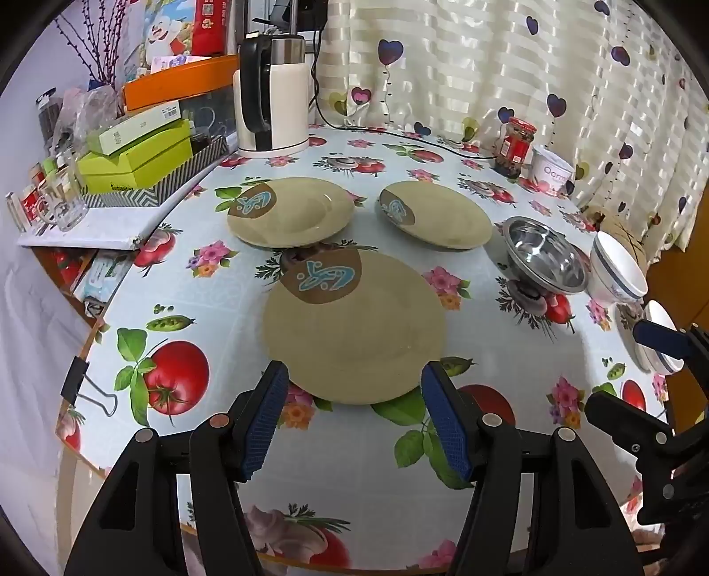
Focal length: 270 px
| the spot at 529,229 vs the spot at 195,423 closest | the spot at 195,423 |
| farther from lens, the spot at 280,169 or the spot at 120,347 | the spot at 280,169 |
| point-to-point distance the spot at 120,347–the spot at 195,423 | 12.0 cm |
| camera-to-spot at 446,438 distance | 8.3 cm |
